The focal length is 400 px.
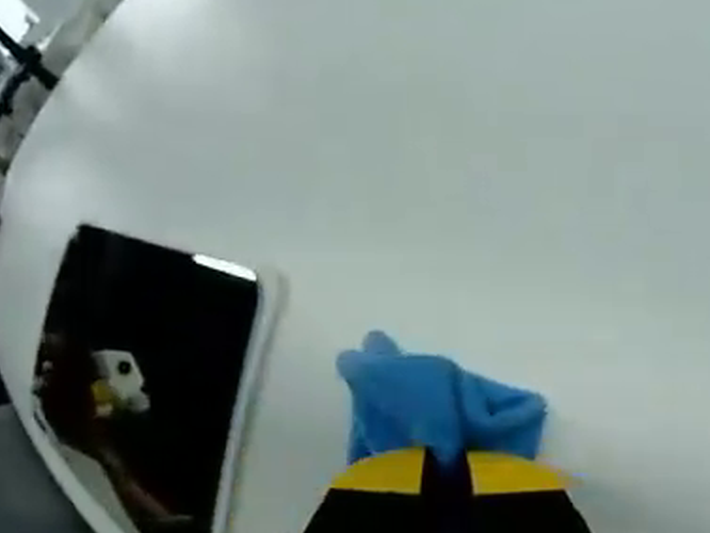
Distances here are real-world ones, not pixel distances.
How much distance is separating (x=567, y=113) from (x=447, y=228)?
0.242 feet

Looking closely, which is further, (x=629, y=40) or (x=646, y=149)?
(x=629, y=40)

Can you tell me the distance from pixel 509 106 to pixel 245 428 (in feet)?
0.57

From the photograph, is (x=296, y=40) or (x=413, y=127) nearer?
(x=413, y=127)

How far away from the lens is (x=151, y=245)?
20.3 cm

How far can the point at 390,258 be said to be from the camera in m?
0.15

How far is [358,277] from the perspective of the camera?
14.8 cm

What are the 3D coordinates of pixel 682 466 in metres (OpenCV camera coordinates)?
(0.099, 0.065, 0.081)

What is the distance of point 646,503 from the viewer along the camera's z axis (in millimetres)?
82

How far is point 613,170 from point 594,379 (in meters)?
0.08

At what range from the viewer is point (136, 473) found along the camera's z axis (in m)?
0.16

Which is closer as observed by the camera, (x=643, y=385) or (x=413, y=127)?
(x=643, y=385)

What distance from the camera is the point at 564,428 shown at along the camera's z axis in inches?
4.05

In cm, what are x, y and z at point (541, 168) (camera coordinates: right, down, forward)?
(7.0, -3.8, 13.6)

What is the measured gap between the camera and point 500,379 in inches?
4.58

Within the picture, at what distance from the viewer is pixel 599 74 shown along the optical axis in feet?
0.46

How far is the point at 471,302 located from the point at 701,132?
0.13 metres

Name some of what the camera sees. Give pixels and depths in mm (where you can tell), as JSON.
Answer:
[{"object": "blue cleaning cloth", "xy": [435, 409], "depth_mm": 107}, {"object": "mirror", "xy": [153, 383]}, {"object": "white table", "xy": [596, 130], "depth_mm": 133}]
